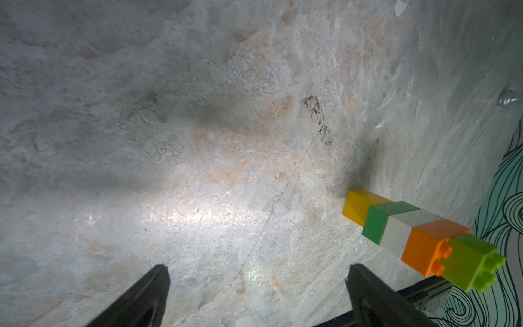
Q1. right shift needed to reach the lime green lego brick at 473,263? True or false?
A1. true

Q2. What forward distance along the approach axis separates the fingertips from the lime green lego brick at 473,263, in meters? Reply in plain English.
A2. Something like 0.030 meters.

